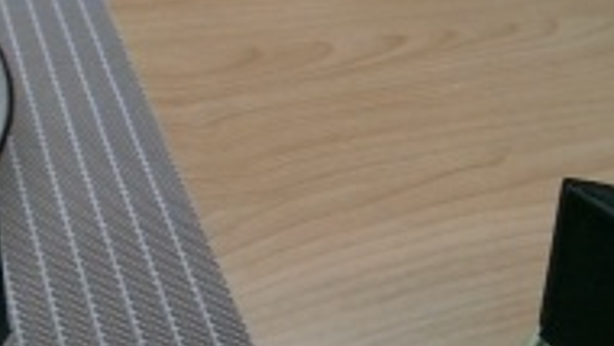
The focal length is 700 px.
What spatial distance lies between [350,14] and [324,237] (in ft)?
0.545

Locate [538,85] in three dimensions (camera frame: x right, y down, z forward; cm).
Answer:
(12.5, -4.8, 40.8)

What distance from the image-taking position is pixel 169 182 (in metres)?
0.283

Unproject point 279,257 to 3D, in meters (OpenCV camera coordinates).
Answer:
(-0.012, 0.033, 0.275)

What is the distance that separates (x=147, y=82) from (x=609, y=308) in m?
0.264

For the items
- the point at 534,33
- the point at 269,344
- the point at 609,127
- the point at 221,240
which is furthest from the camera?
the point at 534,33

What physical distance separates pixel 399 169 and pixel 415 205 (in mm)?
20

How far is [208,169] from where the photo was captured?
0.295 metres

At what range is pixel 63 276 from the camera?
0.786 ft

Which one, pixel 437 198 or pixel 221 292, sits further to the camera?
pixel 437 198

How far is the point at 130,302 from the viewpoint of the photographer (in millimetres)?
241

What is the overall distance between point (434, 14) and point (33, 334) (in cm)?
30.4

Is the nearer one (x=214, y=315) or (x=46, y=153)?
(x=214, y=315)

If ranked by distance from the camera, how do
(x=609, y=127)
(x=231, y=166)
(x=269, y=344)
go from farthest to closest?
1. (x=609, y=127)
2. (x=231, y=166)
3. (x=269, y=344)

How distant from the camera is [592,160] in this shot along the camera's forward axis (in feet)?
1.232

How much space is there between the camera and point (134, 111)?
30.5 cm

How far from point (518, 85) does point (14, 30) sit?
26.7 cm

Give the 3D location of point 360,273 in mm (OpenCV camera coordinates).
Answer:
(20, 39, 281)

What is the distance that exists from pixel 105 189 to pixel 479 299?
0.155 meters

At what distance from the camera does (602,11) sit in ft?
1.610

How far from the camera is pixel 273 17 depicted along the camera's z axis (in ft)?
1.259

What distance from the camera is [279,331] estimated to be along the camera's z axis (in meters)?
0.252

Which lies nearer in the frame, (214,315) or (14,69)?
(214,315)
